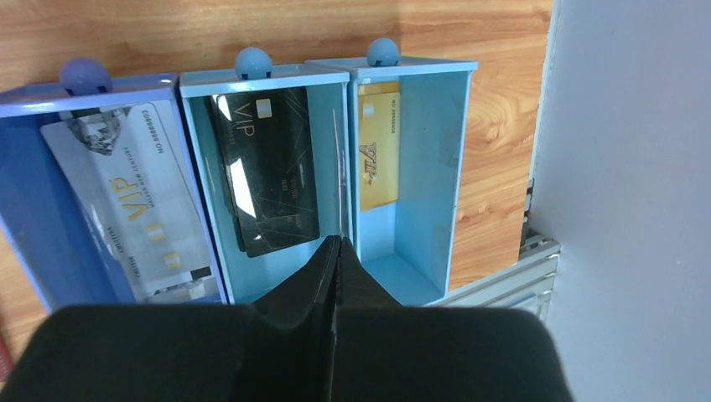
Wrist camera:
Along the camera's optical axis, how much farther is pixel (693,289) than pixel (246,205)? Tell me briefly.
7.1 cm farther.
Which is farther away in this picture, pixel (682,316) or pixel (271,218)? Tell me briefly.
That's pixel (682,316).
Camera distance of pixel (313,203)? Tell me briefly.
Somewhere near 25.6 cm.
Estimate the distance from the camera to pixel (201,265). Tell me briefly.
24.5 cm, roughly.
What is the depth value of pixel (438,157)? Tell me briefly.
23.9 cm from the camera.
